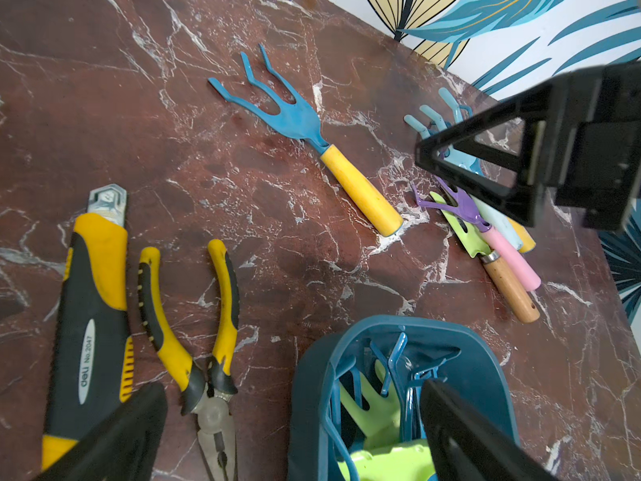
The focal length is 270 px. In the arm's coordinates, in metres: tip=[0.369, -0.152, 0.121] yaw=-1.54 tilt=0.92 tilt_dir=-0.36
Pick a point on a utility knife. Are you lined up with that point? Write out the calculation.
Utility knife: at (90, 309)
Spot straight below the gripper: (227, 373)
Gap right in the picture ≈ -0.078 m
Gap up in the picture ≈ 0.032 m
Picture right, in the arm's axes = (cos(yaw), sin(yaw)) = (cos(-1.54), sin(-1.54)) = (0.031, -1.000)
Picture up, in the arm's axes = (-sin(yaw), cos(yaw)) = (1.000, 0.031)
Move = gap right × picture right + gap up × picture up = -0.078 × (0.031, -1.000) + 0.032 × (1.000, 0.031) = (0.030, 0.079) m
New position = tip + move = (0.369, -0.152) + (0.030, 0.079) = (0.399, -0.073) m
Length of the move = √(0.030² + 0.079²) = 0.085 m
Lined up (within 0.02 m)? 0.085 ≥ 0.02, so no
